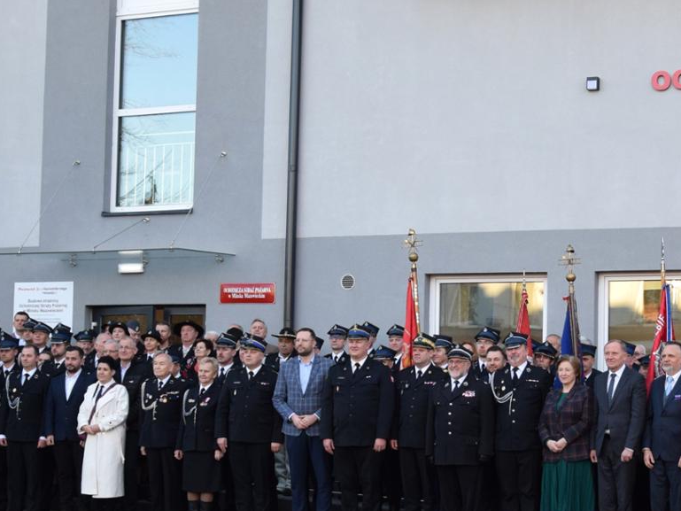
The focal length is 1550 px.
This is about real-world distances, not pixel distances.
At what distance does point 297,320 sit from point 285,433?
2859 mm

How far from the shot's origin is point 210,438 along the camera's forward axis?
44.8 ft

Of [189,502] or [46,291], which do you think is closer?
[189,502]

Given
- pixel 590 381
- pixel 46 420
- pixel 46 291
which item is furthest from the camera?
pixel 46 291

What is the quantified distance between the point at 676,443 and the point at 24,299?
8796mm

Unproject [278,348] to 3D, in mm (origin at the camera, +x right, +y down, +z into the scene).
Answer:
(-596, 903, 15117)

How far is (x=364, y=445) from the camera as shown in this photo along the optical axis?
1296 cm

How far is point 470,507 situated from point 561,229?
3.63 metres

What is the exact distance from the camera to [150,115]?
57.5 feet

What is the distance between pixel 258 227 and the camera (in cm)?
1653

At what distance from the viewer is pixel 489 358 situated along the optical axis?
12643mm

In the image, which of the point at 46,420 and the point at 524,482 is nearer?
the point at 524,482

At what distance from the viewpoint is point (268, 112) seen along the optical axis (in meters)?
16.6

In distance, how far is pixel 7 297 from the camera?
1798cm

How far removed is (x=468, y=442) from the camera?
1235 cm

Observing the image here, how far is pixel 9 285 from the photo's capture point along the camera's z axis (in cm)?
1798

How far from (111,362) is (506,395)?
418 centimetres

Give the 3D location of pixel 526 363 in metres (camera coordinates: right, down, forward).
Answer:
(1.53, 0.89, 12.62)

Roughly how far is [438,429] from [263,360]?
195 centimetres

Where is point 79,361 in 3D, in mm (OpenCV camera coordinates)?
(-2422, 991, 14674)

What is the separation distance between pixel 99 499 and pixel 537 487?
4230 mm

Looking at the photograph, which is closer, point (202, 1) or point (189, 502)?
point (189, 502)

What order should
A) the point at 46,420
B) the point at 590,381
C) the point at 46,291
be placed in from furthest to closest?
1. the point at 46,291
2. the point at 46,420
3. the point at 590,381
